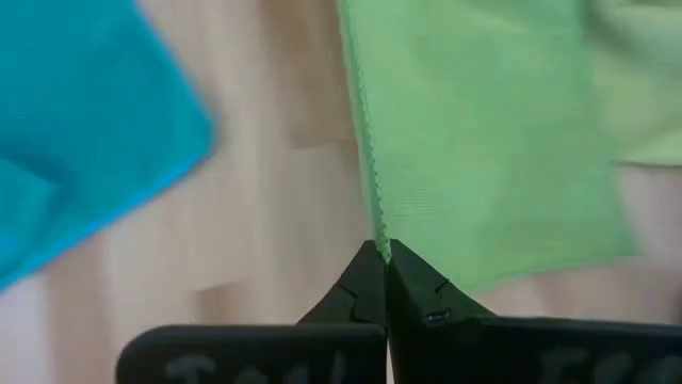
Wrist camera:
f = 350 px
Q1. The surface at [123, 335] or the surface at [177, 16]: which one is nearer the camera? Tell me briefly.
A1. The closer one is the surface at [123, 335].

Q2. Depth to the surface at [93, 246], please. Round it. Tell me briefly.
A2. Around 9in.

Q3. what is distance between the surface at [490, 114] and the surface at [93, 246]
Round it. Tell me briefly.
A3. I'd say 11in.

